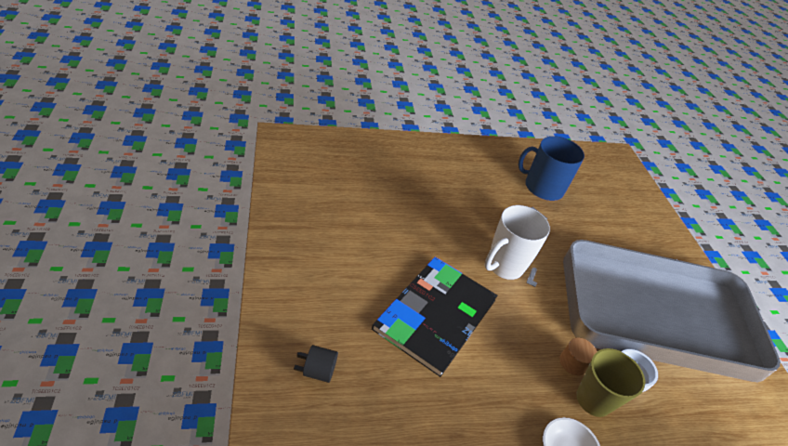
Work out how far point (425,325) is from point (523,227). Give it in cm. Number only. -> 27
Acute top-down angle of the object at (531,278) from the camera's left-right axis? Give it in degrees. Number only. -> 64
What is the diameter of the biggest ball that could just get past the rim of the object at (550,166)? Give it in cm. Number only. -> 9
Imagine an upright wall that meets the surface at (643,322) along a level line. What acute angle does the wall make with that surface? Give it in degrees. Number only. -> 90
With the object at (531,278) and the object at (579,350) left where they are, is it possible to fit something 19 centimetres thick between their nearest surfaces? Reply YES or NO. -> NO
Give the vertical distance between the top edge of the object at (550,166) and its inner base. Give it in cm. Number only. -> 10
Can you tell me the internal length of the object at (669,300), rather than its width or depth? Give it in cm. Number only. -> 33
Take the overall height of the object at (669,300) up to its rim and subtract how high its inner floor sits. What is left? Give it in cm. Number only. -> 3
